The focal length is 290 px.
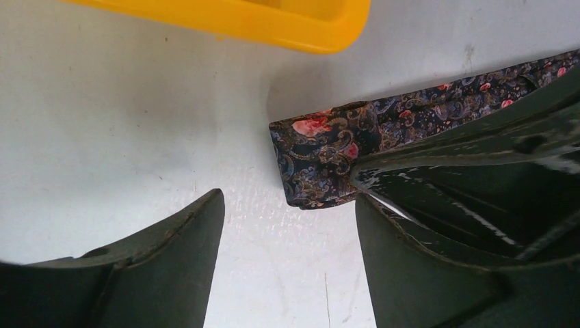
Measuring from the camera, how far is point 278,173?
7.52 inches

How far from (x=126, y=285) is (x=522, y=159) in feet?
0.403

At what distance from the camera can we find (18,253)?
0.143m

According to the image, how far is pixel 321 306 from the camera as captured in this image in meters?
0.241

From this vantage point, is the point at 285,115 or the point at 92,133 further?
the point at 285,115

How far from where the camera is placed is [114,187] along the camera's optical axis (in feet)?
0.501

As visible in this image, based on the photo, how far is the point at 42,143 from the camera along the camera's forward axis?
135 mm

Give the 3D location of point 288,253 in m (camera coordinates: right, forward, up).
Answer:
(-0.002, 0.213, -0.065)

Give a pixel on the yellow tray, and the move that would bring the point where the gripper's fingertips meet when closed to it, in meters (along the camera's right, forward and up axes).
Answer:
(273, 24), offset (-0.004, -0.046, 0.067)

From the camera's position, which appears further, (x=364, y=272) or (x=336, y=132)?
(x=364, y=272)

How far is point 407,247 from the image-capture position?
0.274 feet

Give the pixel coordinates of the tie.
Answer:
[321, 140]

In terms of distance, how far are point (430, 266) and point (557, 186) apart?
70 millimetres

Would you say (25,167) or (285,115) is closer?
(25,167)

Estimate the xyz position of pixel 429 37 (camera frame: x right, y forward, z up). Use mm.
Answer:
(100, 213, 92)

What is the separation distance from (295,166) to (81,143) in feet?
0.351

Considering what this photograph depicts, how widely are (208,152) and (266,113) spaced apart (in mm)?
41

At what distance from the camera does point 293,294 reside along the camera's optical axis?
0.225 m

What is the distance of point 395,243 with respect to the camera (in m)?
0.093
